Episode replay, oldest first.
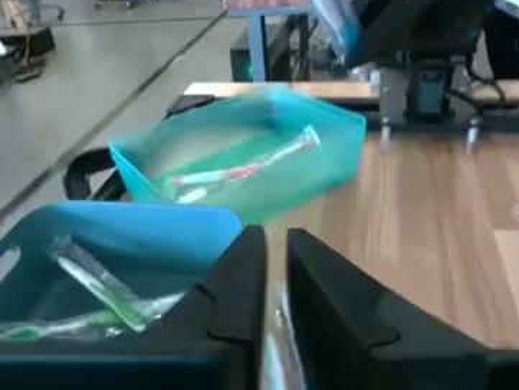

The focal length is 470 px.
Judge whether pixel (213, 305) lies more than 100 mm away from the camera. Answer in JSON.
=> {"value": false}
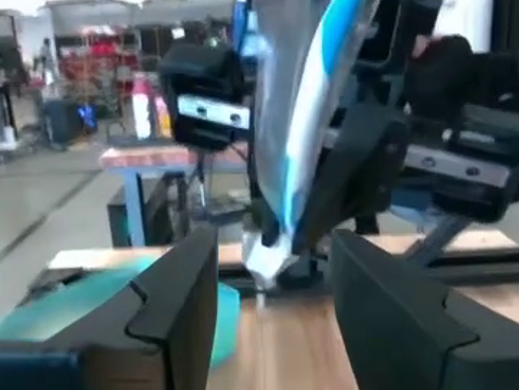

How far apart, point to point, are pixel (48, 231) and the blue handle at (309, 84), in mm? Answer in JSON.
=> {"value_mm": 3576}
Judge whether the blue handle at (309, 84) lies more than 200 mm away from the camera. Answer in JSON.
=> {"value": false}
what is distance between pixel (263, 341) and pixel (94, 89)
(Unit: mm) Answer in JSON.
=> {"value_mm": 5286}
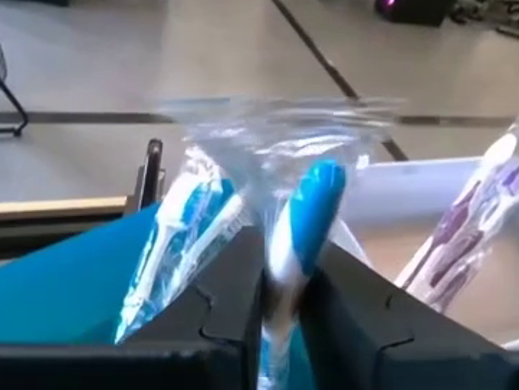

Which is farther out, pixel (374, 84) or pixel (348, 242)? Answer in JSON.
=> {"value": "pixel (374, 84)"}
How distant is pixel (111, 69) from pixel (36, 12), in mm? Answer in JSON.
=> {"value_mm": 638}
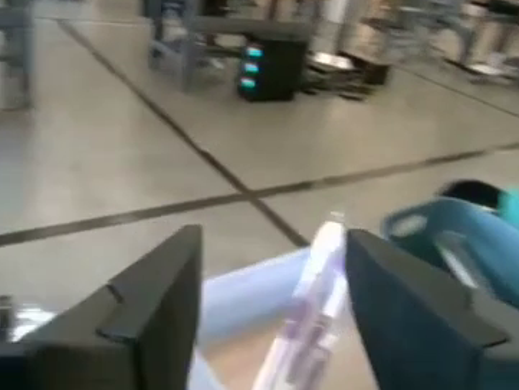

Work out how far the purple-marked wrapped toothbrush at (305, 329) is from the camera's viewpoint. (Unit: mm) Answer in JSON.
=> {"value_mm": 322}
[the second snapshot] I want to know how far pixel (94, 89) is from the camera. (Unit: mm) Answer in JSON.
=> {"value_mm": 5269}
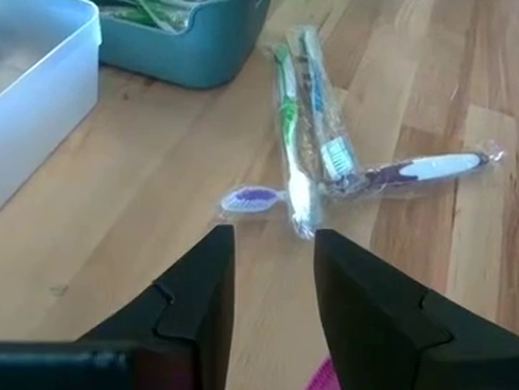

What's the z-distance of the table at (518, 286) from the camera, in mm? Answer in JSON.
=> {"value_mm": 259}
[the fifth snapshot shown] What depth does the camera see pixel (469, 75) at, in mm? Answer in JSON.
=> {"value_mm": 389}
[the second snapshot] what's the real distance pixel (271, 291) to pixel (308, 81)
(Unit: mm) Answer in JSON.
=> {"value_mm": 554}
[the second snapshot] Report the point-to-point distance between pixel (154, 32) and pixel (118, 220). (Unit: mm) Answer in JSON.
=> {"value_mm": 3582}
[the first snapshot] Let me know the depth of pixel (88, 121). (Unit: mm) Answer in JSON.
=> {"value_mm": 2997}
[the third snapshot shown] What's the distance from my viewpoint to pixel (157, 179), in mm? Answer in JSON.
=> {"value_mm": 297}
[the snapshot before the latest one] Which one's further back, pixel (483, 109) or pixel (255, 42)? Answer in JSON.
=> {"value": "pixel (483, 109)"}
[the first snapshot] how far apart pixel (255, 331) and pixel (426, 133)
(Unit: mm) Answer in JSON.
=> {"value_mm": 613}
